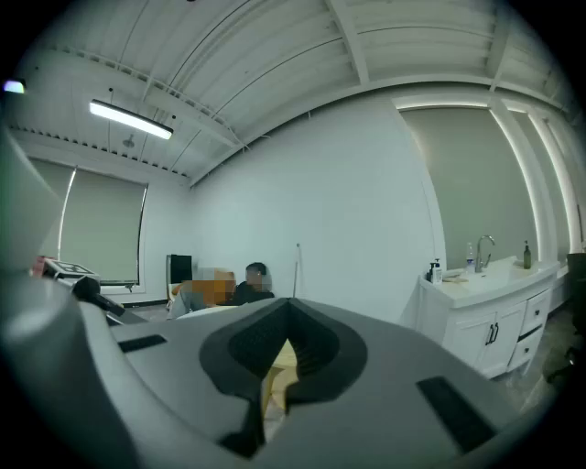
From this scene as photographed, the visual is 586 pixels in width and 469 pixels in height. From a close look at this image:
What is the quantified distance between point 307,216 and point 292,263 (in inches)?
18.42

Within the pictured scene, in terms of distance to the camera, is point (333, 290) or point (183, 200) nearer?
point (333, 290)

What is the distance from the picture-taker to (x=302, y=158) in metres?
1.384

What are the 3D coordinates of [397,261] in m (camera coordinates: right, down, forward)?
(0.774, 0.212, 0.875)

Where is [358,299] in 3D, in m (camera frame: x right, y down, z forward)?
(0.518, 0.533, 0.980)

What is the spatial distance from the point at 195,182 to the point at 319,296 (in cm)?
327.0

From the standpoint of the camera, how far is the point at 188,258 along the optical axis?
2.153 meters

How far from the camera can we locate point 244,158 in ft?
6.252

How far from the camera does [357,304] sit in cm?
97.8

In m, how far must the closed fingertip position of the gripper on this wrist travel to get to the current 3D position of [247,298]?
1.289

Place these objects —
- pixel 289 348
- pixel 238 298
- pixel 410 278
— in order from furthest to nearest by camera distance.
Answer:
pixel 238 298 → pixel 410 278 → pixel 289 348

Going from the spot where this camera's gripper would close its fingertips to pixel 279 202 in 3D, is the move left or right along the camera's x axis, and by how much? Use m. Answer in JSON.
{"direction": "left", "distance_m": 0.138}

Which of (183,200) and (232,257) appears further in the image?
(183,200)

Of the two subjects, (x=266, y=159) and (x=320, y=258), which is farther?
(x=266, y=159)

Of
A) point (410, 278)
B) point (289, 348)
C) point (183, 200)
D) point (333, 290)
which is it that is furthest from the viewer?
point (183, 200)

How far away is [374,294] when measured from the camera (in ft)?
3.035

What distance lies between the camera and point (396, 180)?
0.919m

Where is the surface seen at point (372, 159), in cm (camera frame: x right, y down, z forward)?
(68.5, -63.4, 102.8)

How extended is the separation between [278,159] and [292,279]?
1368 mm

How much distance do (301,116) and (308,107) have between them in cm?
21.4

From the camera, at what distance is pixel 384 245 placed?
93.7cm

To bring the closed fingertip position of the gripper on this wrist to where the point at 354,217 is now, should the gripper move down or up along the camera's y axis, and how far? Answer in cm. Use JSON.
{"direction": "up", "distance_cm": 17.9}

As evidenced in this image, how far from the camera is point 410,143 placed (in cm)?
85.7

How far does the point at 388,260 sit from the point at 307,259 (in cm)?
67.5

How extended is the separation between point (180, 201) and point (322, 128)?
3154 mm

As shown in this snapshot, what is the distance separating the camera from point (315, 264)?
1.199 m

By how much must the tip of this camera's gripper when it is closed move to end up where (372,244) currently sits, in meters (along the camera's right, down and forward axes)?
(0.616, 0.033, 0.878)
